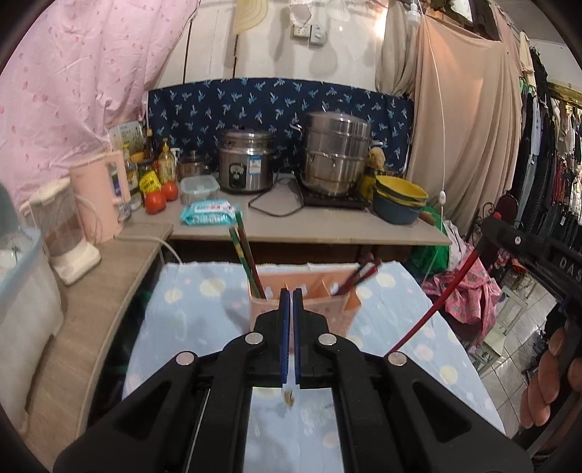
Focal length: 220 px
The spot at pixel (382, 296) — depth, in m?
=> 0.522 metres.
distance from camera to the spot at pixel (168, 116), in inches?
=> 36.9 inches.
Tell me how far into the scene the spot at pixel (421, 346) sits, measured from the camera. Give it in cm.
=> 38.5 centimetres.
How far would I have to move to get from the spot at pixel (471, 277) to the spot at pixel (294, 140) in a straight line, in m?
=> 1.172 metres.
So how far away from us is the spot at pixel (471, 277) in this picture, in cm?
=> 85.5 centimetres.
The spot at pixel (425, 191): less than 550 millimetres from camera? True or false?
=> False.
